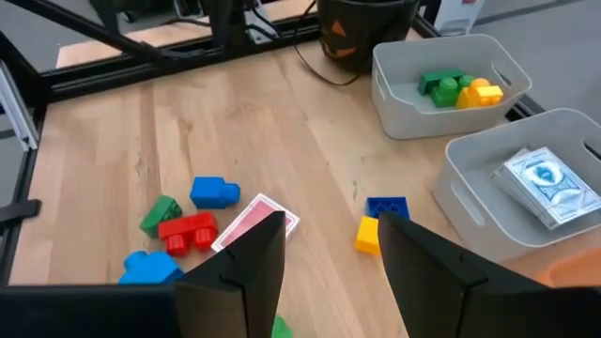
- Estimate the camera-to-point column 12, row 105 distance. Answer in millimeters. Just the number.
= 462
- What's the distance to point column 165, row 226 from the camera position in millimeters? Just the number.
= 356
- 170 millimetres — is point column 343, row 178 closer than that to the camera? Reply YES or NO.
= NO
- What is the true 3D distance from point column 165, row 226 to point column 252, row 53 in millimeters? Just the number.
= 389
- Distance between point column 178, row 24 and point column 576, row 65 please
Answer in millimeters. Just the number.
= 2321
